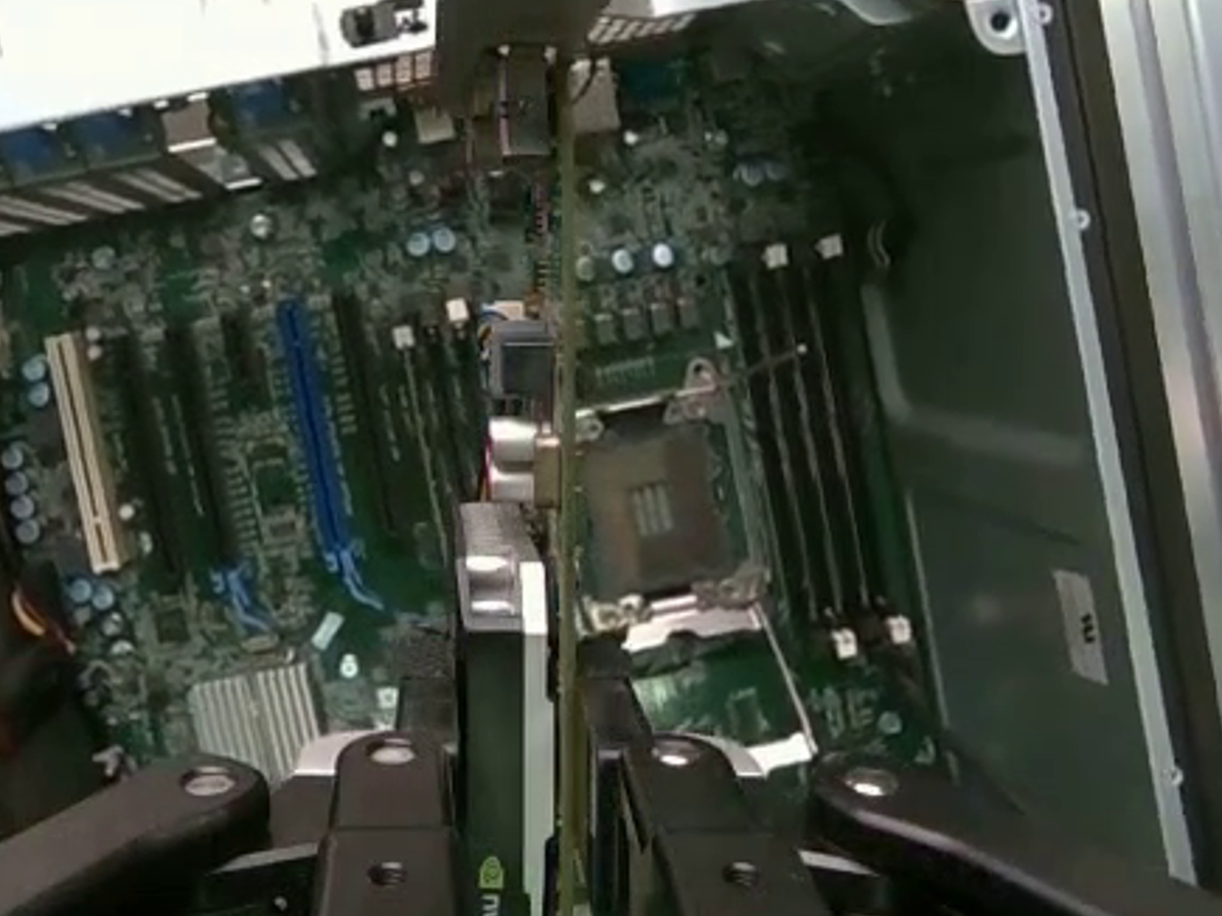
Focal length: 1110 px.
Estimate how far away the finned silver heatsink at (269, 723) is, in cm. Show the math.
Physical span ~ 4.5 cm
Endpoints: (198, 739), (318, 713)
Apparent span = sqrt((318 - 198)**2 + (739 - 713)**2) = 123 px
Distance = focal length * physical span / apparent span = 1110 * 4.5 / 123 = 40.6 cm
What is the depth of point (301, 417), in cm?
39.9
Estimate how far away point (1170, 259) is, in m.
0.437
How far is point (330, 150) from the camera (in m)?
0.358
